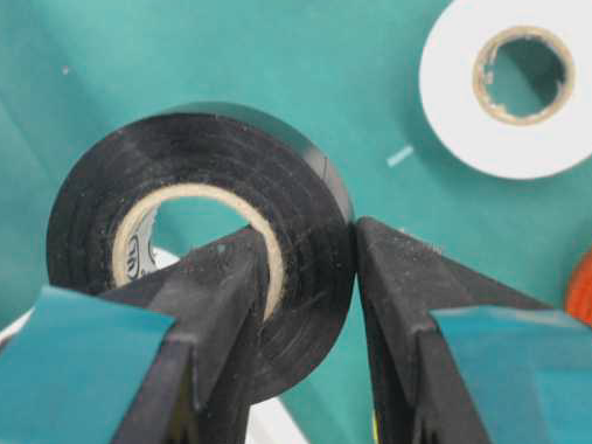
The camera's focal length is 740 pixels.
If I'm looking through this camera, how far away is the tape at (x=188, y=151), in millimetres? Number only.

151

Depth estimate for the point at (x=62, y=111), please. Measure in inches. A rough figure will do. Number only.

14

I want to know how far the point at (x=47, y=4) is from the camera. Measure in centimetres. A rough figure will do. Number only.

35

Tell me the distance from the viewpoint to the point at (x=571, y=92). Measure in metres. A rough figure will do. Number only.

0.28

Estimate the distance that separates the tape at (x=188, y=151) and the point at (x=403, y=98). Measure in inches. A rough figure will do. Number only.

7

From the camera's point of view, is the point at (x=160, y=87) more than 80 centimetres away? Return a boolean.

False

